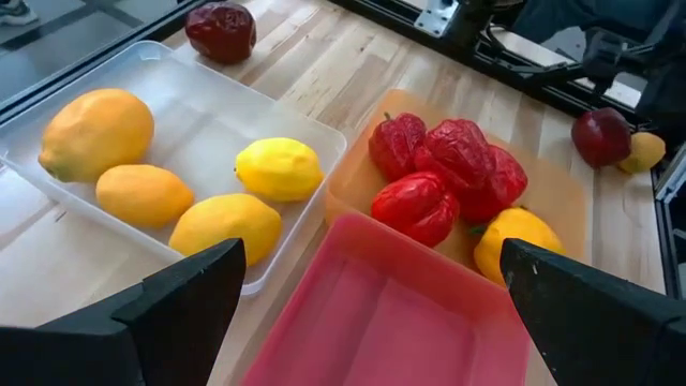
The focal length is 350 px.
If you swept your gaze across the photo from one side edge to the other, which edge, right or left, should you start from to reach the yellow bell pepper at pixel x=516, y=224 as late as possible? Left.
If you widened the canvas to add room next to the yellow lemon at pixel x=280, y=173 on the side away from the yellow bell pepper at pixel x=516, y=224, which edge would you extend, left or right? Left.
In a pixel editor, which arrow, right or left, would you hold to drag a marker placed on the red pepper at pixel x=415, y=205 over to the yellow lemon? Left.
